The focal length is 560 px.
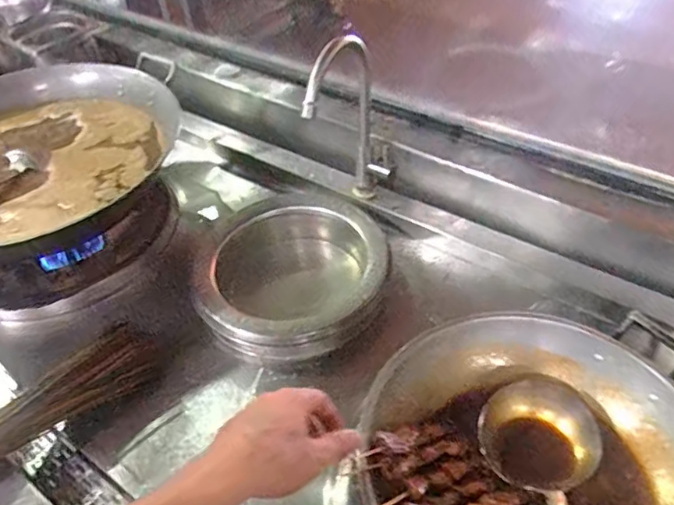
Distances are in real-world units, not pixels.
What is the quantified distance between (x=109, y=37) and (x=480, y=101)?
0.85 meters

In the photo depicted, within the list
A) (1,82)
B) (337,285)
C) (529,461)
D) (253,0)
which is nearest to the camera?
(529,461)

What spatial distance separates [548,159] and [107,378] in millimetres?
704

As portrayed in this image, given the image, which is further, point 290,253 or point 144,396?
point 290,253

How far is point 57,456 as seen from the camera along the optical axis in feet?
2.34

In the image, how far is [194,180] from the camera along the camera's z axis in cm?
117.3

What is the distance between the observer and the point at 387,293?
816 millimetres

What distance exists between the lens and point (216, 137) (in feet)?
3.69

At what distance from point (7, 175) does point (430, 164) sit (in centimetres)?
68.0

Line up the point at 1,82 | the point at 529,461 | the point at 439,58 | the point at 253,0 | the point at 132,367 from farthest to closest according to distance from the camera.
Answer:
the point at 253,0 > the point at 439,58 > the point at 1,82 > the point at 132,367 > the point at 529,461

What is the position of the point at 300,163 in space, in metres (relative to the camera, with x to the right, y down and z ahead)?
(-0.073, -0.180, 1.131)

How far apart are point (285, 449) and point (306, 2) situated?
245.4 cm

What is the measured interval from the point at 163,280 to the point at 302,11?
1.94 m

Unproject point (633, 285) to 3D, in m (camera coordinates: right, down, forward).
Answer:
(0.432, 0.048, 0.822)

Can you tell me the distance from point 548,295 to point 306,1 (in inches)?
82.82

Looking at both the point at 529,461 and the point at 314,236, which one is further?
the point at 314,236

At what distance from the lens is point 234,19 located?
8.528 feet

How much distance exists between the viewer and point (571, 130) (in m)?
1.38

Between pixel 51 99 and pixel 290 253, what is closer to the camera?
pixel 290 253

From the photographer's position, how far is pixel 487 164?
89.7 centimetres

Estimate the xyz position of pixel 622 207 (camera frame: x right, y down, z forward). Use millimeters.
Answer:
(403, -63, 796)

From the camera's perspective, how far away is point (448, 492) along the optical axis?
554 mm

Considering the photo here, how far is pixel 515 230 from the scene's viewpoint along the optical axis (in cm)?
88.1
